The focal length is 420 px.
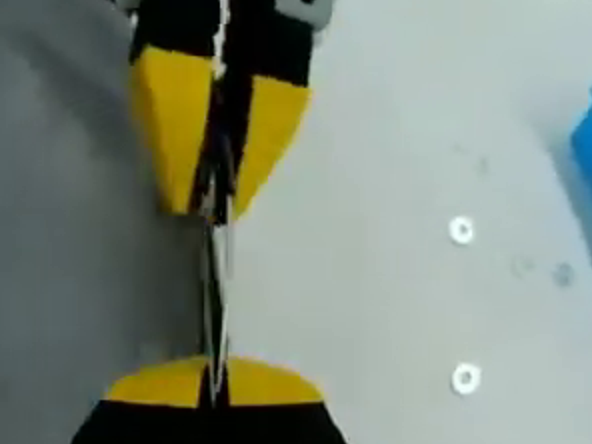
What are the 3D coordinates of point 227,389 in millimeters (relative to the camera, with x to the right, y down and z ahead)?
(-15, 40, 96)

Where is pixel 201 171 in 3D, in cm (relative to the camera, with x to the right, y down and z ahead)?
(-2.8, -1.5, 12.3)

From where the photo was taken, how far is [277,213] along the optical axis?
24.6 centimetres

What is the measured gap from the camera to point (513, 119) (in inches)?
10.95

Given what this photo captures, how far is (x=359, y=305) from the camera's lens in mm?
226

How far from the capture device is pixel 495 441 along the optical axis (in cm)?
19.4

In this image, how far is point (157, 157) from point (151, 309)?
0.130 metres

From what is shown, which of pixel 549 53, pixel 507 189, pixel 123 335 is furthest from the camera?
pixel 549 53

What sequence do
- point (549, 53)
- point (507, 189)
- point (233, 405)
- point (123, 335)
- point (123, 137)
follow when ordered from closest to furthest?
point (233, 405)
point (123, 335)
point (123, 137)
point (507, 189)
point (549, 53)

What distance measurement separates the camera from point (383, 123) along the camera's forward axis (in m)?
0.274

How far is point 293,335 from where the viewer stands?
0.219 metres

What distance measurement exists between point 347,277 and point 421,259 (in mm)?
44

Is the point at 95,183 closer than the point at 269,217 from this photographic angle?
Yes

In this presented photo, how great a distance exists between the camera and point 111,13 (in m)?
0.211

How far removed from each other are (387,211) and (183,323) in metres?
0.132

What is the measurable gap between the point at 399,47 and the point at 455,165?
0.108 m

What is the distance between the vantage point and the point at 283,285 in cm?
23.0

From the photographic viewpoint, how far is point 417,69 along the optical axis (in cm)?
29.4

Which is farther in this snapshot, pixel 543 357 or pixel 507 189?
pixel 507 189

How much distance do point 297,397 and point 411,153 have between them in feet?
0.671

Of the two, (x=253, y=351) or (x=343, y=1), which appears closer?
(x=253, y=351)

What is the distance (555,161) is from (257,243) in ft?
0.714

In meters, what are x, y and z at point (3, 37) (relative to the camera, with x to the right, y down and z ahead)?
(-0.141, -0.087, 0.156)
